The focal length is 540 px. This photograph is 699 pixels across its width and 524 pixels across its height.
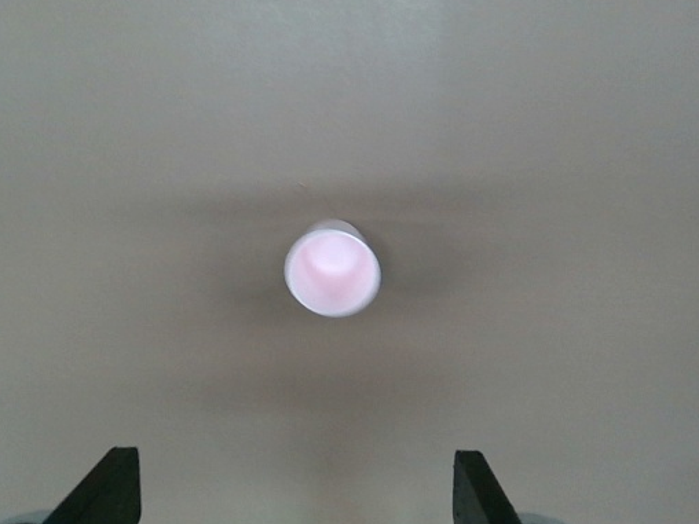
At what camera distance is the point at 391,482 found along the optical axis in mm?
619

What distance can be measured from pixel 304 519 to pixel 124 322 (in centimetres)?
31.6

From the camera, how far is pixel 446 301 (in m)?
0.55

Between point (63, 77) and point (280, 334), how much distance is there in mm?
317

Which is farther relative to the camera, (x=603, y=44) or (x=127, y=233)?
(x=127, y=233)

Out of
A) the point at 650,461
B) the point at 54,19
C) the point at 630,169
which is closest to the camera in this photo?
the point at 54,19

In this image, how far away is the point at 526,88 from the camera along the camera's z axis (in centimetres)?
48.5

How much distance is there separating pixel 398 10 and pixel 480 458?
414mm

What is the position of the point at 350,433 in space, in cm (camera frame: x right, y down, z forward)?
(0.0, 19.2, 59.7)

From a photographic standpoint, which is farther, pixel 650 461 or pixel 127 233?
pixel 650 461

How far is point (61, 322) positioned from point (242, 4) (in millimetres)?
366

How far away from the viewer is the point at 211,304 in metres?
0.54

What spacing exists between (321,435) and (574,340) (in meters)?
0.29

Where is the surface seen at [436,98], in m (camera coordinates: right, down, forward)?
(0.079, -0.149, 0.486)

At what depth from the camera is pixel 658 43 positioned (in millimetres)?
476

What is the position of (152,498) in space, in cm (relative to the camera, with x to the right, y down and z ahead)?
(-23.3, 27.9, 61.9)

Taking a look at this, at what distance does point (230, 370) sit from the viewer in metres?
0.57

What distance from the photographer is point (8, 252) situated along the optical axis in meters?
0.52

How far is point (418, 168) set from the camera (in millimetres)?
506

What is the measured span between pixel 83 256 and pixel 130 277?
0.05 meters

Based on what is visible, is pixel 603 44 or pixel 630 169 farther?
pixel 630 169

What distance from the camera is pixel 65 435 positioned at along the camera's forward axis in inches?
23.21

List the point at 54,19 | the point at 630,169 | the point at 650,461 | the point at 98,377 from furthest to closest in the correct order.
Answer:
the point at 650,461
the point at 98,377
the point at 630,169
the point at 54,19
